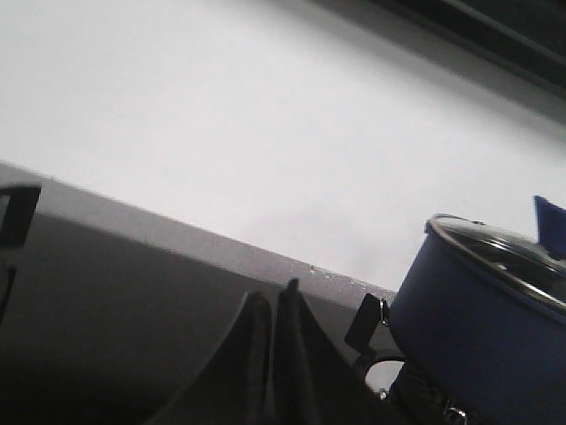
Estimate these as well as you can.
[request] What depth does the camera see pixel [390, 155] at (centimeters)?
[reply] That's 59.5 cm.
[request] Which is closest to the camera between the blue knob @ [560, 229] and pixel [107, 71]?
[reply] The nearer one is the blue knob @ [560, 229].
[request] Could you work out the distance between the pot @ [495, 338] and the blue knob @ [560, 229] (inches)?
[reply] 3.8 in
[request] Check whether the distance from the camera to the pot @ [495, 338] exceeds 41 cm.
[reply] No
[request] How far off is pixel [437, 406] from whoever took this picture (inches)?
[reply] Close to 14.0 in.
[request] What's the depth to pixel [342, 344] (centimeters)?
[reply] Roughly 46.6 cm.
